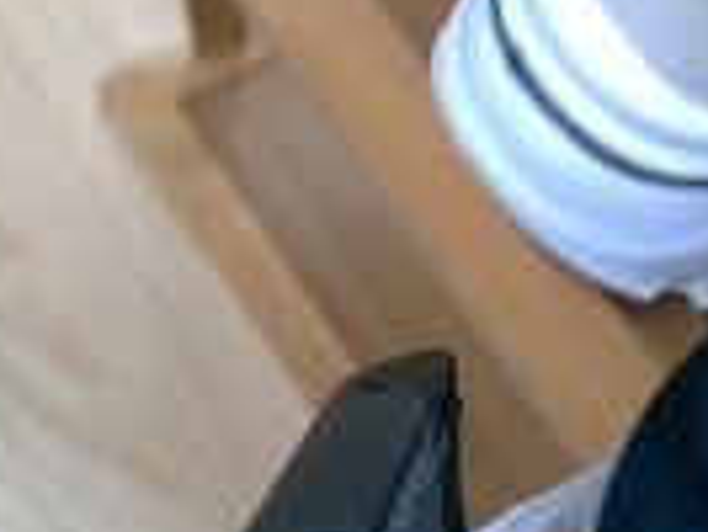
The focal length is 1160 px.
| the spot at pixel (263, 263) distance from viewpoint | 16.0 inches |
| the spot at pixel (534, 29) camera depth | 7.3 inches |
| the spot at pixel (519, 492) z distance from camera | 14.8 inches |
